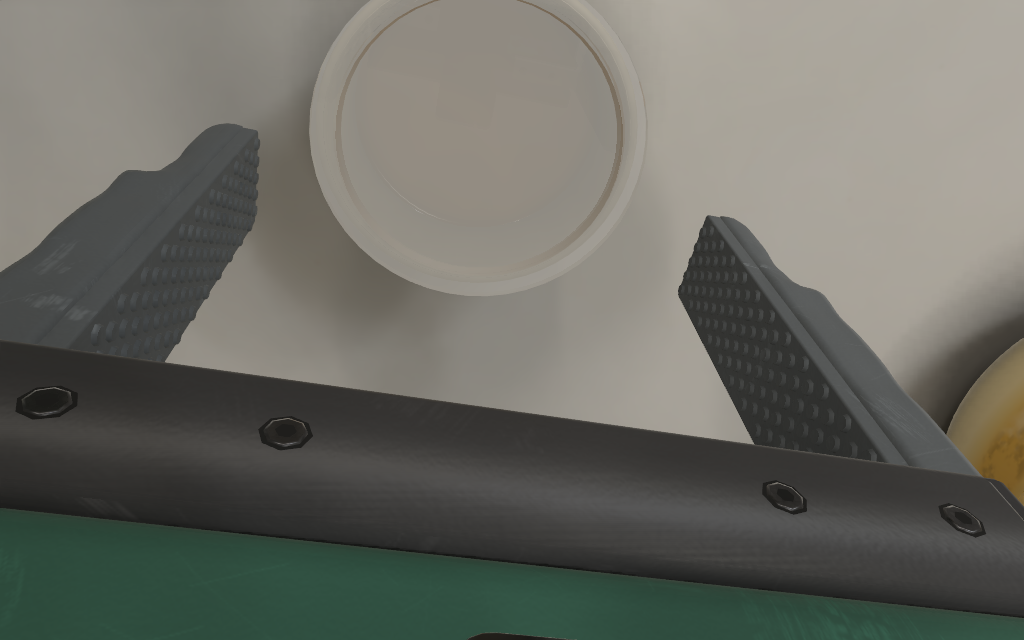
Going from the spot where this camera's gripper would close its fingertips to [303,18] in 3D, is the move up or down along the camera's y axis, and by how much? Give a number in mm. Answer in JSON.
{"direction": "up", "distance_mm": 94}

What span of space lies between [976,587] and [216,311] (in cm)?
34.2

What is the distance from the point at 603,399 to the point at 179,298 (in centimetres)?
29.0

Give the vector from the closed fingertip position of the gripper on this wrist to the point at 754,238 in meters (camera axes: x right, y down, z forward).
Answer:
(0.066, 0.006, -0.007)

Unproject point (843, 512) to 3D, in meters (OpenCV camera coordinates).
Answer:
(0.034, 0.020, 0.075)

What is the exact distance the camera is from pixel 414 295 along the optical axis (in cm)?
35.4

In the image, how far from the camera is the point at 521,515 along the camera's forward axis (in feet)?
0.214

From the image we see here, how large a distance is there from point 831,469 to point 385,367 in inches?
12.23

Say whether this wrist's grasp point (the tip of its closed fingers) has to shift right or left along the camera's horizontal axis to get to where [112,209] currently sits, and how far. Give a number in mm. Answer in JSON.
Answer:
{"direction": "left", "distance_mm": 59}

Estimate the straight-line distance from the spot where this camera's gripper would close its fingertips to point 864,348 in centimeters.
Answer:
9.3

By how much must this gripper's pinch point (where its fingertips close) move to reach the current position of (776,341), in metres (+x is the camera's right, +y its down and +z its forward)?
(0.059, 0.030, -0.042)

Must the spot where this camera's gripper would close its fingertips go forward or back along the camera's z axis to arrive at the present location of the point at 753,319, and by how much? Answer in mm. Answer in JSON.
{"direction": "back", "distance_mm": 31}

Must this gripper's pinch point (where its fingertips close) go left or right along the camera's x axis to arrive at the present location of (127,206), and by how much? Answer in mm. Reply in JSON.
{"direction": "left", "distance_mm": 57}

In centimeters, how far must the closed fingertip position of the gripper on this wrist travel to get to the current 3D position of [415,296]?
17.6

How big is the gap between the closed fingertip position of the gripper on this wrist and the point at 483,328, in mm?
185

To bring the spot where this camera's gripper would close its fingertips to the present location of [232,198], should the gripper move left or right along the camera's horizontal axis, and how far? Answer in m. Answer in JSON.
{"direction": "left", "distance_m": 0.052}

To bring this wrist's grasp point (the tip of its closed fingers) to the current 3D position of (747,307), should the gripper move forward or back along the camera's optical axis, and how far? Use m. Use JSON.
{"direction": "back", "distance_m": 0.028}

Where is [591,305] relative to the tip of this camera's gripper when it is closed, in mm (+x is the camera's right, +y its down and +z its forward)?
(47, 19, 178)

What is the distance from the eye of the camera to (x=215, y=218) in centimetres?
14.2

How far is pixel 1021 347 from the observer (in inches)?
13.91
